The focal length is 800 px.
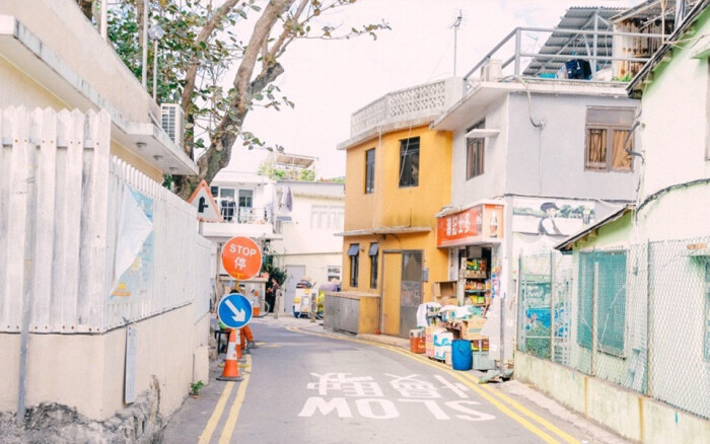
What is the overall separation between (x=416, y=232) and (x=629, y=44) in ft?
28.1

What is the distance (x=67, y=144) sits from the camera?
6.20 meters

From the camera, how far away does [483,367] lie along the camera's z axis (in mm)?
16578

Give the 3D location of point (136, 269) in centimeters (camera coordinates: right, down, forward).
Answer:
(-194, 42, 712)

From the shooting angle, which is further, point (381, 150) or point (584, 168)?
point (381, 150)

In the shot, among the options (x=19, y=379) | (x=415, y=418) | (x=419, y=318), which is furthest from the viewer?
(x=419, y=318)

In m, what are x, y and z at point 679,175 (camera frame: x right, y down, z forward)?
(4.25, -0.61, 10.54)

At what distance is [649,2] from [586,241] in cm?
664

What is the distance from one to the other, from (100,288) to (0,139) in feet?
4.55

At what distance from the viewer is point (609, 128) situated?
18781mm

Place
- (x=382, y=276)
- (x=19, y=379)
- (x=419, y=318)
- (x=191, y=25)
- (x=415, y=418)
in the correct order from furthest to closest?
(x=382, y=276) → (x=419, y=318) → (x=191, y=25) → (x=415, y=418) → (x=19, y=379)

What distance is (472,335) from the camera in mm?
17062

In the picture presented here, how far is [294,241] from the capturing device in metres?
45.6

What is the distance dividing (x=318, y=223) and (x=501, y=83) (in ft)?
92.3

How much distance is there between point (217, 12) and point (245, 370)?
724 centimetres

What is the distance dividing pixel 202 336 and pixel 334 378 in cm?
248

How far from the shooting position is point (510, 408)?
11750 mm

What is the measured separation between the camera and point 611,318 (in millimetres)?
11266

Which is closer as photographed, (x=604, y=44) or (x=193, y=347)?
(x=193, y=347)

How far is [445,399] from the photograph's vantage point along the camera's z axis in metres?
12.3

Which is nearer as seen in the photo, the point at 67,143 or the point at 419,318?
the point at 67,143

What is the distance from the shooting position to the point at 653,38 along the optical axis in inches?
742

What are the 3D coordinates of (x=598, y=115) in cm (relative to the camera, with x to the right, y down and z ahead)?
(569, -250, 1875)
